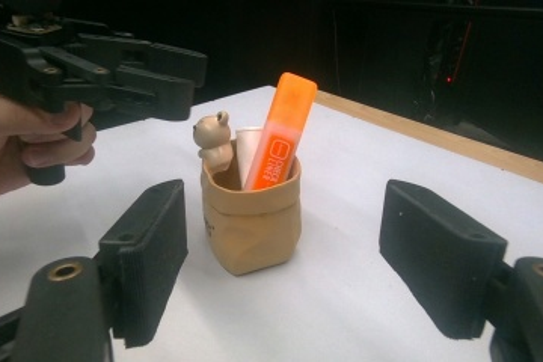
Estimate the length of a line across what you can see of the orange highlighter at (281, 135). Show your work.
Physical span ≈ 2.6 cm
Edges: (262, 129), (298, 141)
Span in the image = √((298 − 262)² + (141 − 129)²) = 38 px
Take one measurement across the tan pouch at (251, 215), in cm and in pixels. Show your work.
Physical span ≈ 6.7 cm
Edges: (204, 215), (299, 215)
Span in the image = 299 − 204 = 95 px
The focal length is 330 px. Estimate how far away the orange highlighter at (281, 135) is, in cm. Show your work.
Distance from the camera = focal length × physical span ÷ span in the image = 330 × 2.6 ÷ 38 = 22.6 cm
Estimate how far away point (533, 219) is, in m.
0.287
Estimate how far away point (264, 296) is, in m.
0.228
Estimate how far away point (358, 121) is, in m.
0.473
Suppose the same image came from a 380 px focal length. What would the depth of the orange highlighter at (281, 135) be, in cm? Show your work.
Distance from the camera = focal length × physical span ÷ span in the image = 380 × 2.6 ÷ 38 = 26.0 cm
